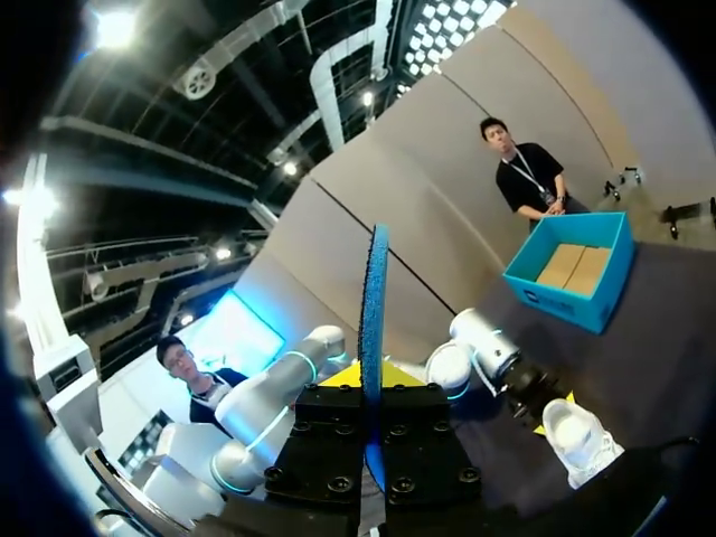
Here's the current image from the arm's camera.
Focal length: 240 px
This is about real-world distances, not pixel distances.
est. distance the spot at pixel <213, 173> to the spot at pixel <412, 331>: 5.43 m
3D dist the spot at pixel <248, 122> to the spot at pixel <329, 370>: 5.28 m
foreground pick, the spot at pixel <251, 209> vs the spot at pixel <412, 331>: The spot at pixel <412, 331>
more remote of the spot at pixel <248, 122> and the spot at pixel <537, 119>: The spot at pixel <248, 122>
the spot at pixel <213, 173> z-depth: 4.16 m
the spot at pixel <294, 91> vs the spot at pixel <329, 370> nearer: The spot at pixel <329, 370>
